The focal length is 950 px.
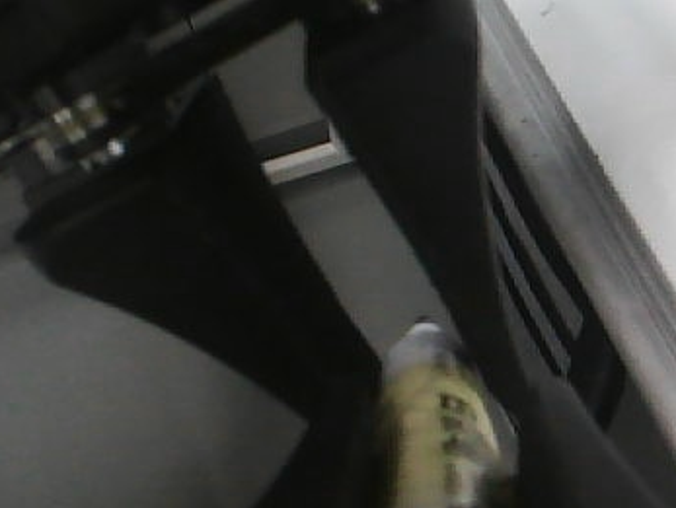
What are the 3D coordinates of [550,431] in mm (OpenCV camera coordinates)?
(21, 18, 95)

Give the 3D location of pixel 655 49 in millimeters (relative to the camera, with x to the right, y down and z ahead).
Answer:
(83, -53, 239)

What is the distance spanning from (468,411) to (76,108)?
2.33 inches

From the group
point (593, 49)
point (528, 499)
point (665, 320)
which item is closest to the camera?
point (528, 499)

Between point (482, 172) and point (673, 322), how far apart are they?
0.111 m

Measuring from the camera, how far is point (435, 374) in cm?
11.3

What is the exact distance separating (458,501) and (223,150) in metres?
0.059

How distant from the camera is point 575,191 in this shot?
251mm

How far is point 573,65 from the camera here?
0.260m

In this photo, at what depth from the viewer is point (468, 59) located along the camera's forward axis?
12.7cm

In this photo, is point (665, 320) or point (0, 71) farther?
point (665, 320)

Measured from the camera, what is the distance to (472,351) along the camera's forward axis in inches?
5.83

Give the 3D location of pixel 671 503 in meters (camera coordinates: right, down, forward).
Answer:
(0.077, 0.058, 0.217)

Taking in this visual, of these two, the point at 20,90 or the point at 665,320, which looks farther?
the point at 665,320

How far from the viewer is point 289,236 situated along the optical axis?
0.452 ft

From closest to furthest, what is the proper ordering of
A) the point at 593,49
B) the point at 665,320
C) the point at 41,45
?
the point at 41,45
the point at 665,320
the point at 593,49

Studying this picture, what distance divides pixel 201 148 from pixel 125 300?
0.075ft

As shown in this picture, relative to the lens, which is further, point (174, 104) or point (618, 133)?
point (618, 133)

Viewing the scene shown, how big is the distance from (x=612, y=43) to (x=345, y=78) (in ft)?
0.494

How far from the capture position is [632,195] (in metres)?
0.239

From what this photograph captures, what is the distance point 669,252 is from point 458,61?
0.125 m

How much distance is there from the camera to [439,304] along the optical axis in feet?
0.830

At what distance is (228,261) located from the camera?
130 mm
